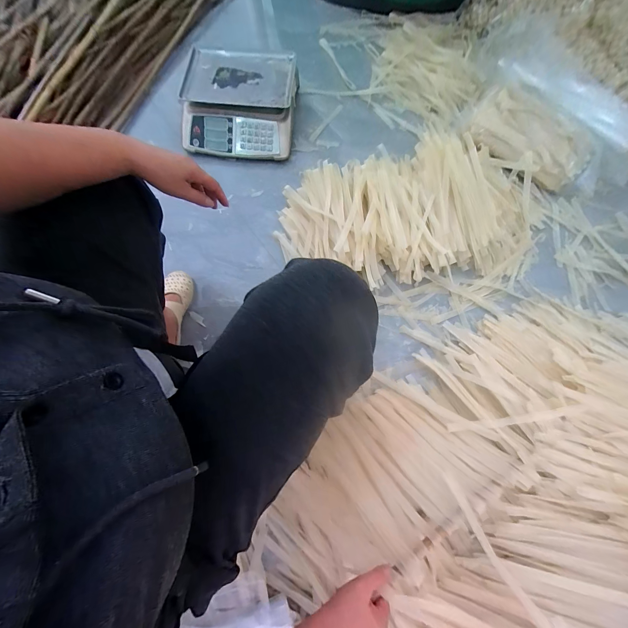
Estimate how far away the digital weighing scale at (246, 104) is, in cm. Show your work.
Edge pixels: (179, 97), (296, 97)
Actual size ≈ 38.4 cm
Size in the image = 296 − 179 = 117 px
Focal length ≈ 270 px
Distance = focal length × actual size / size in the image = 270 × 38.4 / 117 = 88.6 cm
